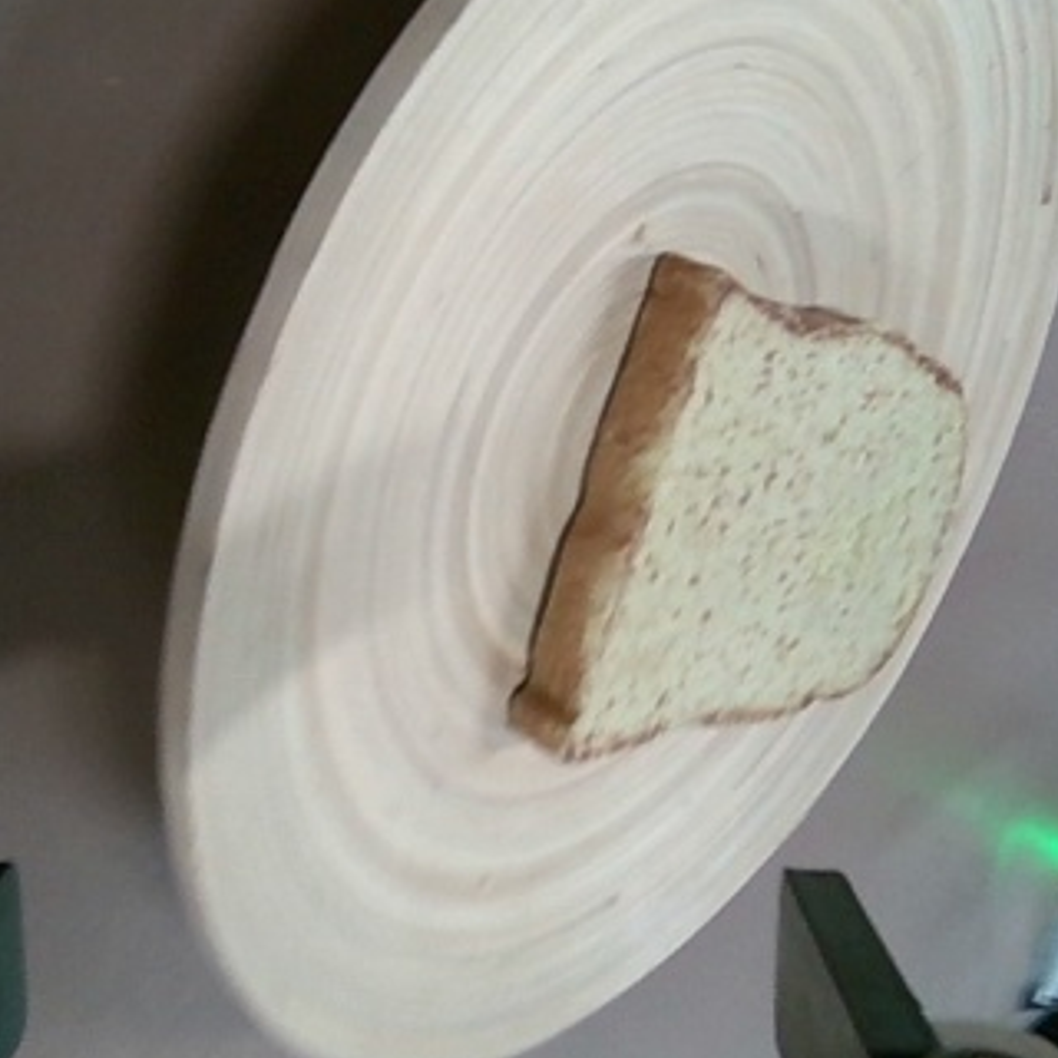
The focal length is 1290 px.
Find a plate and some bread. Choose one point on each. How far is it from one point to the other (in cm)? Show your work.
Plate: pixel (504, 414), depth ≈ 27.0 cm
Bread: pixel (772, 517), depth ≈ 32.6 cm
Difference across the image ≈ 7.3 cm
Depth difference = 32.6 − 27.0 = 5.6 cm
Distance = √(difference across the image² + depth difference²) = √(7.3² + 5.6²) = 9.2 cm
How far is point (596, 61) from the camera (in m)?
0.23
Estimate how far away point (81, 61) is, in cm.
18.5
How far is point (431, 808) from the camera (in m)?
0.29
